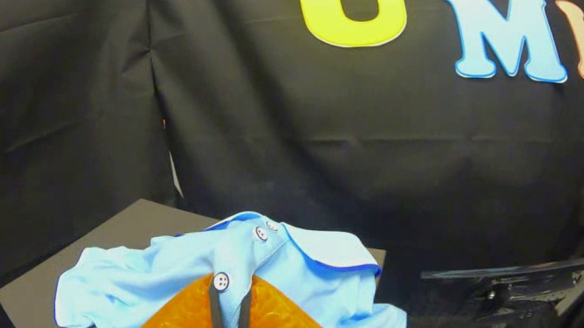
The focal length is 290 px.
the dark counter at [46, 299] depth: 19.0 cm
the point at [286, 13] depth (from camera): 71.5 cm
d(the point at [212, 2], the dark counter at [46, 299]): 92.9 cm
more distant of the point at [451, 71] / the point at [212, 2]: The point at [212, 2]
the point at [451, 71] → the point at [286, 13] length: 48.7 cm
